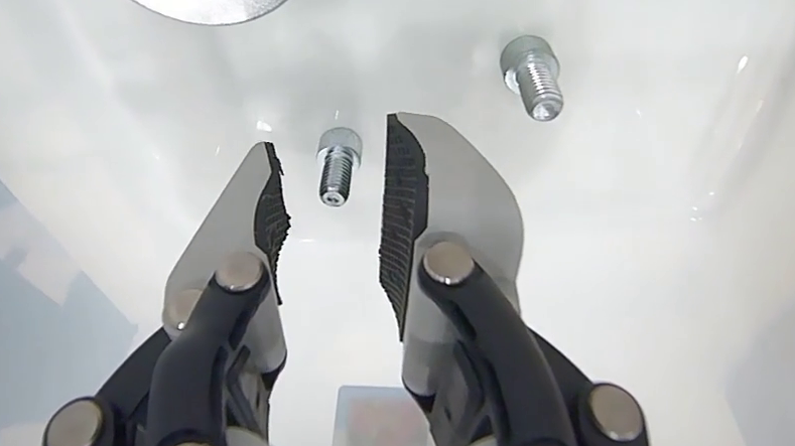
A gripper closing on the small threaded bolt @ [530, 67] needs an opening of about 0.5 in.
